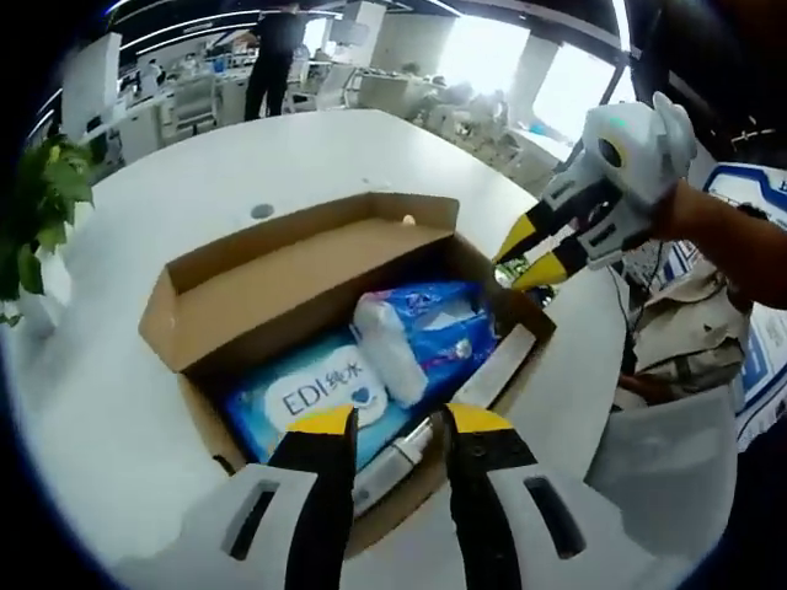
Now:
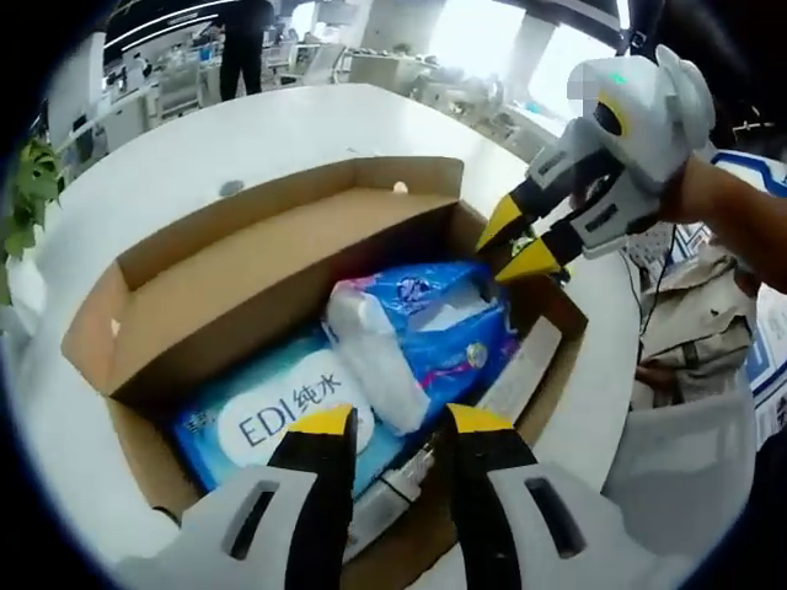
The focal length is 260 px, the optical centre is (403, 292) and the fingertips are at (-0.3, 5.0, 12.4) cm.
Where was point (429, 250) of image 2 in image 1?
[430, 272]
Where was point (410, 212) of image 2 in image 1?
[417, 242]
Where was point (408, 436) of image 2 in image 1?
[413, 409]
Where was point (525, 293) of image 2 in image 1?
[506, 306]
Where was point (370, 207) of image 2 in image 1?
[385, 236]
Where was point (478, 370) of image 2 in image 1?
[465, 360]
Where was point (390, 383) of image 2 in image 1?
[399, 368]
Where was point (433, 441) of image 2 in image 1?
[432, 419]
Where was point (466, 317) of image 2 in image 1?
[457, 321]
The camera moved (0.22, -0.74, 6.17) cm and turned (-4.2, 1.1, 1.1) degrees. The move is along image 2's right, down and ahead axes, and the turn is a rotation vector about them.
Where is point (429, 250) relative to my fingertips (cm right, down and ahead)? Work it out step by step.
In image 1: (430, 272)
Lens distortion: small
With the camera's turn undone = (430, 272) rotated by (4.2, -1.1, -1.1) degrees = (425, 252)
Parallax in x = 425 - 429 = -4 px, too small to triangulate
Estimated depth ≈ 23.3 cm
Right of the camera = (x - centre x) * depth / focal length = (429 - 403) * 23.3 / 260 = 2.3 cm
Down from the camera = (y - centre y) * depth / focal length = (250 - 292) * 23.3 / 260 = -3.8 cm
Offset = (right, down, depth) - fingertips = (2.3, -3.8, 23.3) - (-0.3, 5.0, 12.4) = (2.6, -8.8, 10.9) cm
Is that point where the fingertips would close? no
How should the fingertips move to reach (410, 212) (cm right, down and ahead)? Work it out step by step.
In image 1: (417, 242)
Lens distortion: too large to triangulate
Estimated depth ≈ 19.1 cm
Right of the camera ≈ 0.5 cm
Down from the camera ≈ -6.1 cm
Offset = (right, down, depth) - fingertips = (0.5, -6.1, 19.1) - (-0.3, 5.0, 12.4) = (0.8, -11.1, 6.7) cm
Is that point where the fingertips would close? no
